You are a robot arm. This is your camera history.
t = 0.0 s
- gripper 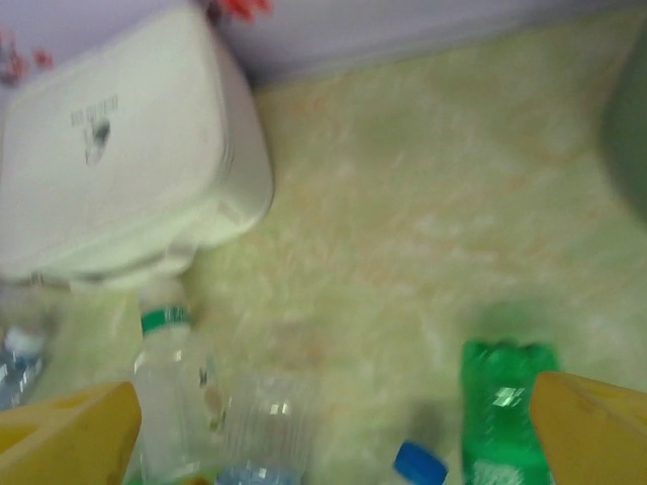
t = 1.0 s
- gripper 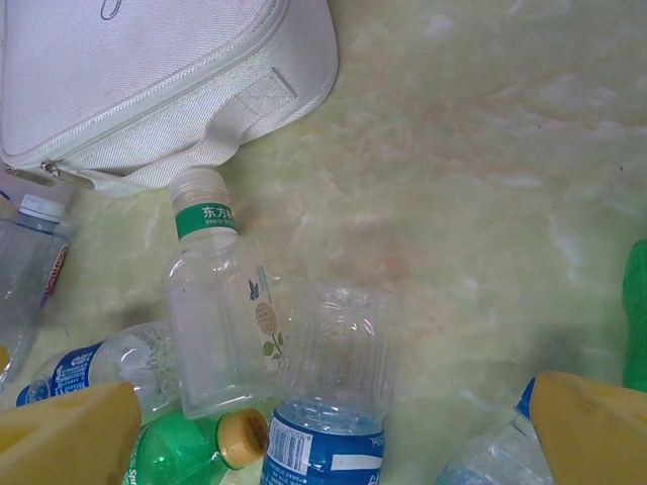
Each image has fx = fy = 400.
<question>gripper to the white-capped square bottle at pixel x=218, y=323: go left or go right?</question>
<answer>left</answer>
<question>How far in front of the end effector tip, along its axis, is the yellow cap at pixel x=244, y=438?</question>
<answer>0.087 m</answer>
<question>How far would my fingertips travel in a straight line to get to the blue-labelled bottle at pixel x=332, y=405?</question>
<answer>0.110 m</answer>
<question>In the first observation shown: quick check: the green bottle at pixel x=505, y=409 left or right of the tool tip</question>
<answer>right</answer>
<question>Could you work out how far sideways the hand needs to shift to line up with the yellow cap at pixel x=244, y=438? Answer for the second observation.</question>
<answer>left: 0.049 m</answer>
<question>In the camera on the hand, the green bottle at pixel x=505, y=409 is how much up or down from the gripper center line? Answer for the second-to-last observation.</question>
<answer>down: 0.114 m</answer>
